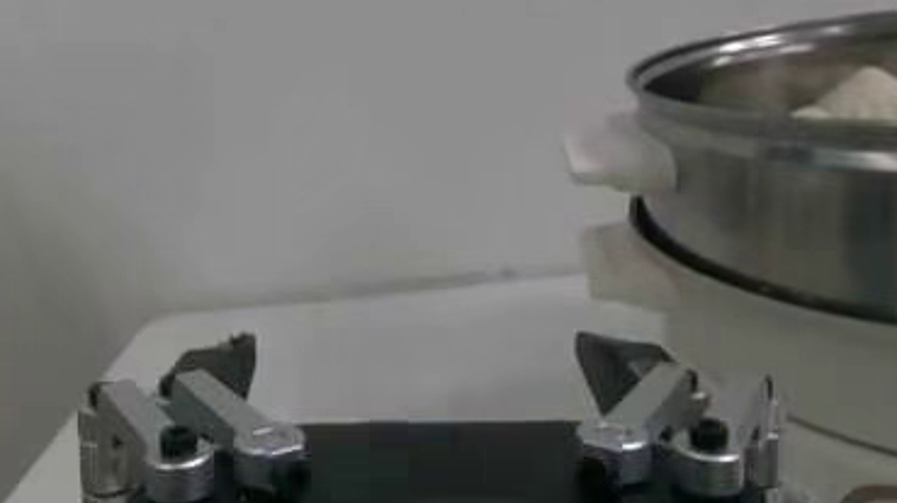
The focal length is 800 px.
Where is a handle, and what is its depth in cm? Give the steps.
Pixel: (616, 154)
Endpoints: (567, 153), (672, 153)
Apparent span = 672 − 567 = 105 px
Real span ≈ 4.8 cm
Depth = focal length × real span / apparent span = 800 × 4.8 / 105 = 36.6 cm
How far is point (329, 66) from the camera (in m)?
0.698
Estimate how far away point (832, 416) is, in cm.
30.7
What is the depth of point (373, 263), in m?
0.741
